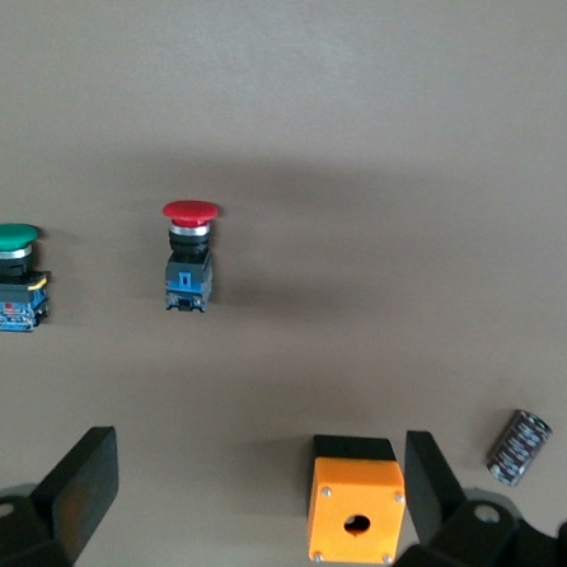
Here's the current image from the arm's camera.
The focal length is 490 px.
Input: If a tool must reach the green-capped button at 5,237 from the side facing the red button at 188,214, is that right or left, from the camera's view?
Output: right
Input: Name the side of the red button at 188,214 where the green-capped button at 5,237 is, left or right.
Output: left
